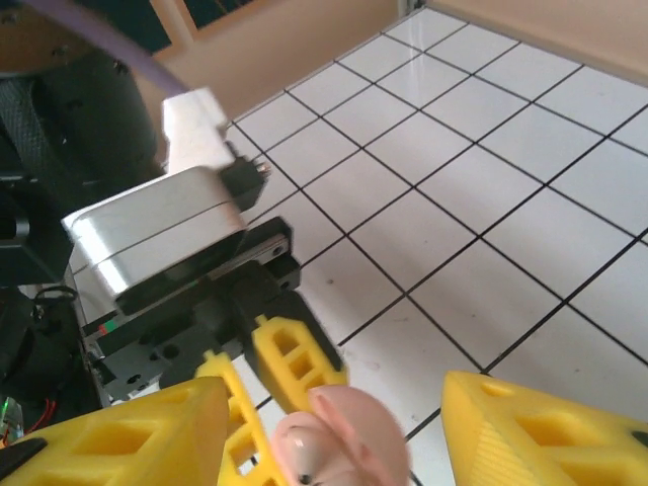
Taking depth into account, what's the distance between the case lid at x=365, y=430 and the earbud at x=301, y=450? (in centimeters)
2.3
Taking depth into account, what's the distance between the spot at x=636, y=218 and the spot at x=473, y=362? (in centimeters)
22.2
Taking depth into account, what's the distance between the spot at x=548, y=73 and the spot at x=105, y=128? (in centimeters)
56.8
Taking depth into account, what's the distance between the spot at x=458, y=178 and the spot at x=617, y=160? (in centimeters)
16.6
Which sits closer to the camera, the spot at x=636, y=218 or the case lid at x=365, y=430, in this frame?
case lid at x=365, y=430
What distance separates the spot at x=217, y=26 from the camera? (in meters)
0.598
